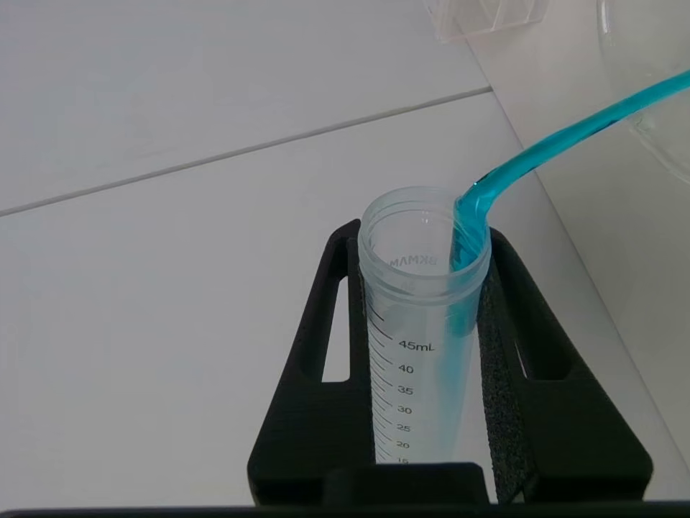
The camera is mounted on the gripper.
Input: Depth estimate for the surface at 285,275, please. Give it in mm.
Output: 358
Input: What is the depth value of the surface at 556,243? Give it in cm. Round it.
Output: 35
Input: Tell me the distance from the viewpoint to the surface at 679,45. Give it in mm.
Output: 216
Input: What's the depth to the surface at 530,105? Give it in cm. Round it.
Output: 36
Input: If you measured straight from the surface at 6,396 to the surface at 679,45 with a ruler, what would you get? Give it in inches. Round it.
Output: 18
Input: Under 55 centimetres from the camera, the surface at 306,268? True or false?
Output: true
